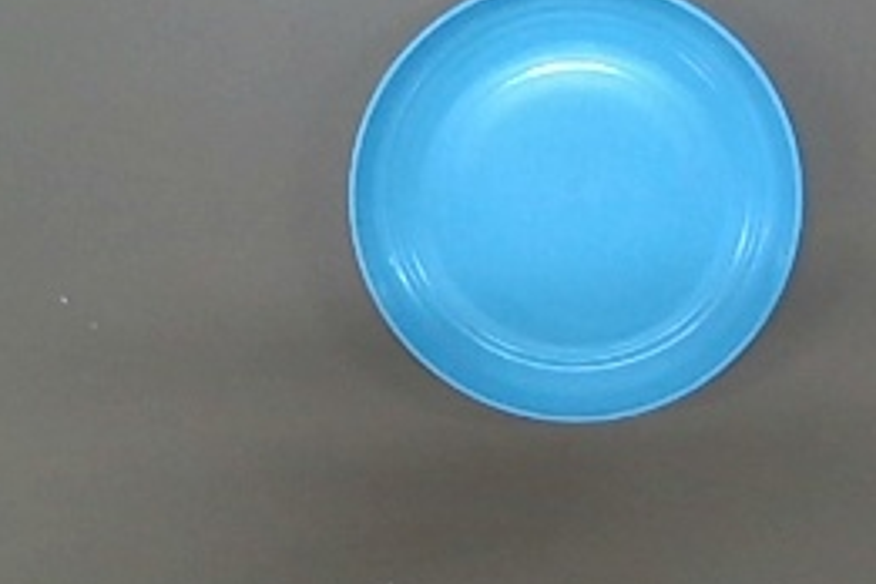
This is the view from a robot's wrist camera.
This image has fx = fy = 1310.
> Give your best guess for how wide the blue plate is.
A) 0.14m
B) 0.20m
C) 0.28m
B
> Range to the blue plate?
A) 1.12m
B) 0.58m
B
